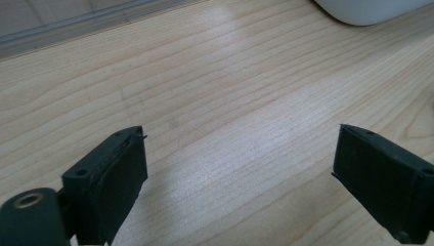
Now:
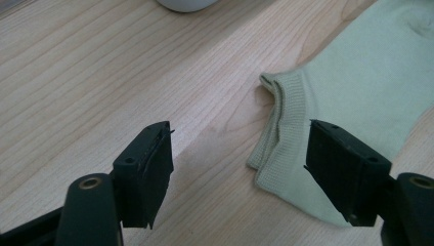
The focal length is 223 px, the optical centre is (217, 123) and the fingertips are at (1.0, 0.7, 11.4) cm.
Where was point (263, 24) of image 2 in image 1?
[432, 46]
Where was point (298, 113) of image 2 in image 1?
out of view
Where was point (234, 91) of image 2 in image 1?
[411, 100]
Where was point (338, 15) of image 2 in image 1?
out of view
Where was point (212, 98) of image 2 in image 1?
[386, 102]
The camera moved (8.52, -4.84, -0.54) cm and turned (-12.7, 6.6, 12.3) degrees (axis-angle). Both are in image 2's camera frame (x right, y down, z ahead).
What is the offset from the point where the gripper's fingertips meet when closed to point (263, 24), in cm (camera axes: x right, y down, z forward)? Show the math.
Match in image 1: (432, 46)
Lens distortion: small
With the camera's turn undone = (432, 46) rotated by (12.7, -6.6, -12.3) degrees = (384, -48)
Shift in x = 384 - 263 = 121 px
Pixels from centre = 384 - 217 = 167 px
Depth = (focal length · move right - pixels from centre · move ahead) / shift = (223 · 8.52 - 167 · (-0.54)) / 121 = (1899.96 - (-90.18)) / 121 = 1990.14 / 121 = 16.4 cm
Right of the camera = (x - centre x) · depth / focal length = (263 - 217) · 16.4 / 223 = 3.4 cm
Down from the camera = (y - centre y) · depth / focal length = (24 - 123) · 16.4 / 223 = -7.3 cm
From the fingertips = (right, down, depth) - fingertips = (3.4, -7.3, 16.4) - (1.0, 0.7, 11.4) = (2.4, -8.0, 5.0) cm
Between the fingers? no
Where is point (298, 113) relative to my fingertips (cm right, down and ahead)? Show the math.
Match in image 1: out of view, so can't triangulate
Depth ≈ 14.5 cm
Right of the camera = (x - centre x) · depth / focal length = (298 - 217) · 14.5 / 223 = 5.3 cm
Down from the camera = (y - centre y) · depth / focal length = (113 - 123) · 14.5 / 223 = -0.7 cm
From the fingertips = (right, down, depth) - fingertips = (5.3, -0.7, 14.5) - (1.0, 0.7, 11.4) = (4.3, -1.4, 3.1) cm
Between the fingers? no
